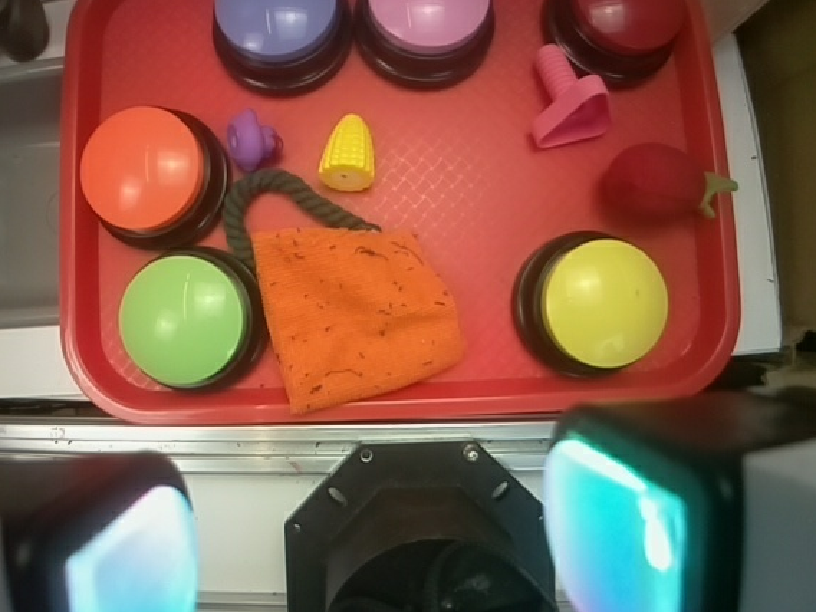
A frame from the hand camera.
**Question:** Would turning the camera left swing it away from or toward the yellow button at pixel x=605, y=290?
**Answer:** Away from.

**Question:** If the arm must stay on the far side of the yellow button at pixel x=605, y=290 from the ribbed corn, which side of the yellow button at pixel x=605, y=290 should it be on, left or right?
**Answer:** Right.

